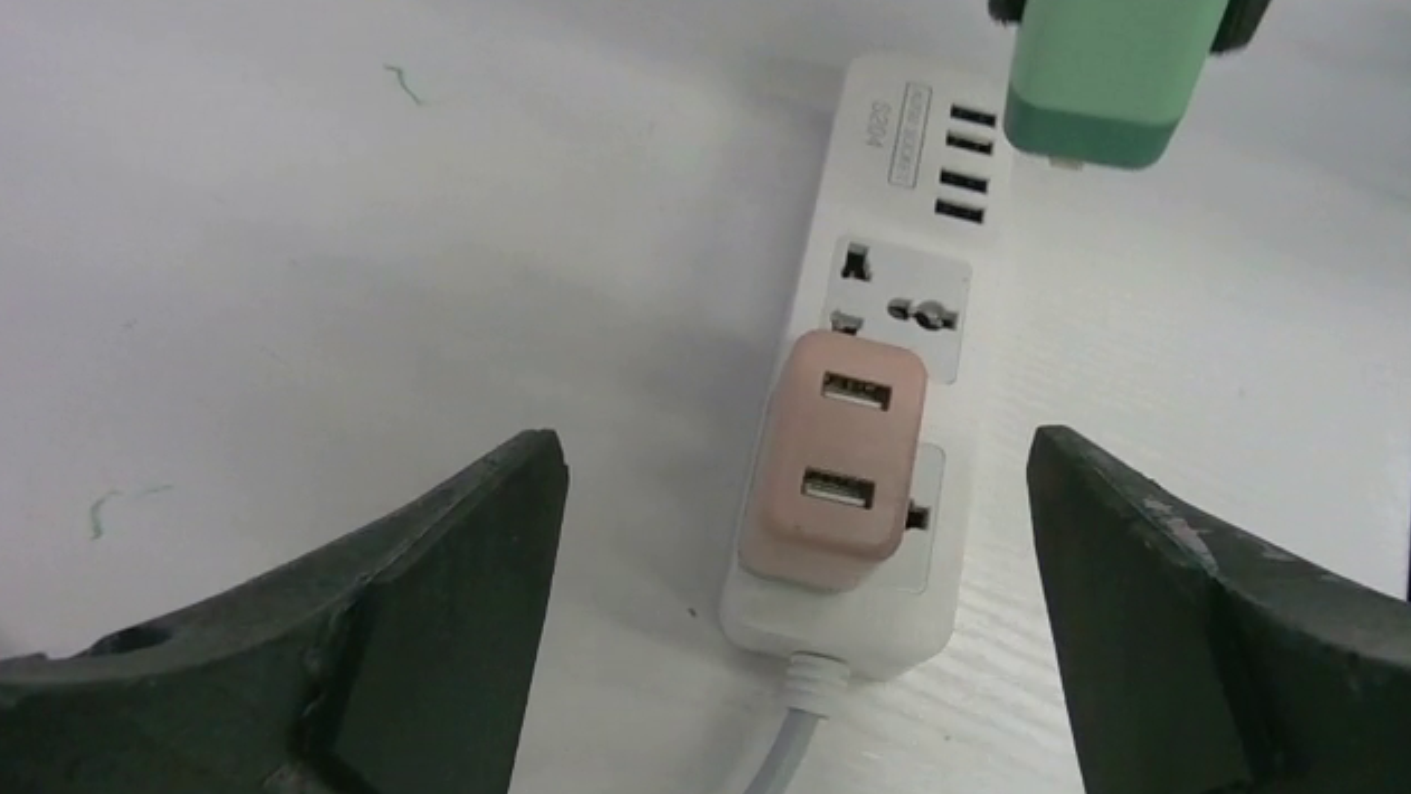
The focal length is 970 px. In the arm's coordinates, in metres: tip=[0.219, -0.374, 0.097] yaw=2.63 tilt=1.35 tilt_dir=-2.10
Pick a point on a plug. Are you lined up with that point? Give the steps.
Plug: at (830, 502)
Where the gripper would land if lowered vertically: (788, 481)
Error right in the image ≈ 0.006 m
Error up in the image ≈ -0.003 m
Image right, in the arm's axes = (cos(yaw), sin(yaw)) = (cos(2.63), sin(2.63)) = (-0.872, 0.490)
Image up, in the arm's axes = (-sin(yaw), cos(yaw)) = (-0.490, -0.872)
Move = error right * image right + error up * image up = 0.006 * (-0.872, 0.490) + (-0.003) * (-0.490, -0.872) = (-0.004, 0.006) m
New position = tip + move = (0.219, -0.374) + (-0.004, 0.006) = (0.215, -0.368) m
Length of the move = sqrt((-0.004)^2 + 0.006^2) = 0.007 m
Lined up (within 0.02 m)? 0.007 < 0.02, so yes
